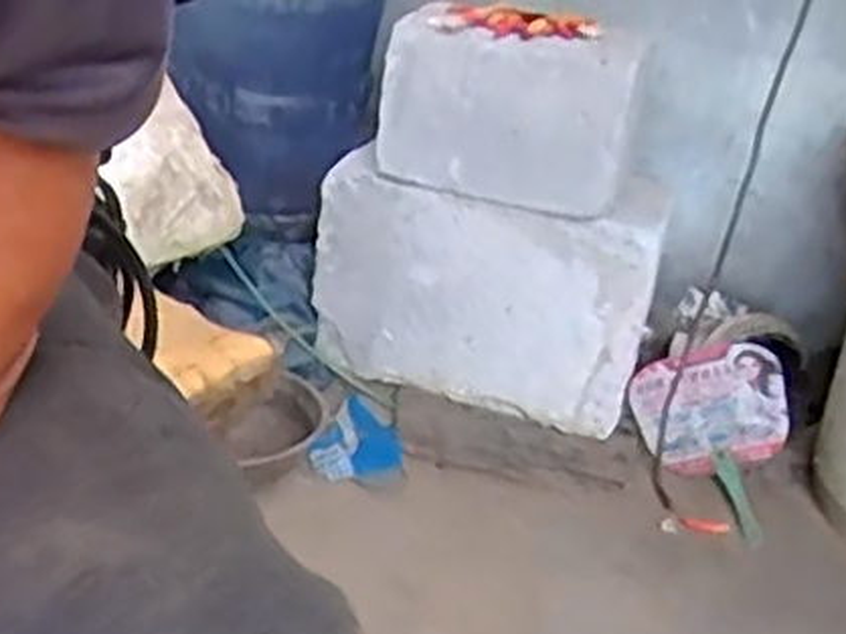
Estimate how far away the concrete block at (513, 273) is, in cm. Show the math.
Edges: (315, 253), (649, 313)
Physical span ≈ 37.1 cm
Apparent span = √((649 - 315)² + (313 - 253)²) = 339 px
Focal length ≈ 1150 px
Depth = focal length · physical span / apparent span = 1150 · 37.1 / 339 = 125.9 cm
